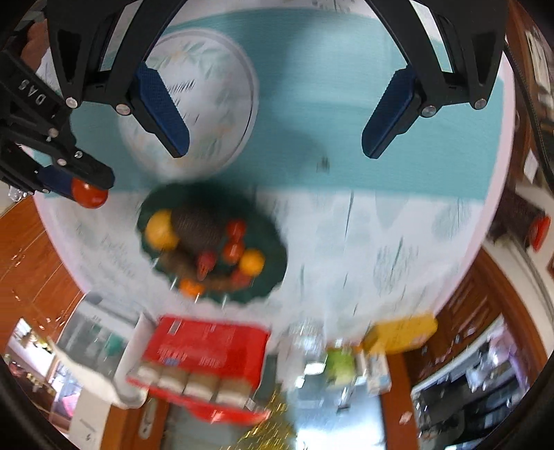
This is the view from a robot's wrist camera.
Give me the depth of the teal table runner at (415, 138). I'd estimate 217 millimeters.
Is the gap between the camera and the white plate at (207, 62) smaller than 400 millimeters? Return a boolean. true
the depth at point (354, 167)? It's roughly 246 millimeters from the lens.
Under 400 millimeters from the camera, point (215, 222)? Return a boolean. true
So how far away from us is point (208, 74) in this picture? The camera is 197 millimeters from point (208, 74).
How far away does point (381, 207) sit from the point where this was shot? Its depth is about 270 millimeters.
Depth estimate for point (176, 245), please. Roughly 277 millimeters from the viewpoint.
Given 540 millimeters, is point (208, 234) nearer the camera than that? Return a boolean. true
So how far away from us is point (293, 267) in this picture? Maybe 331 millimeters.
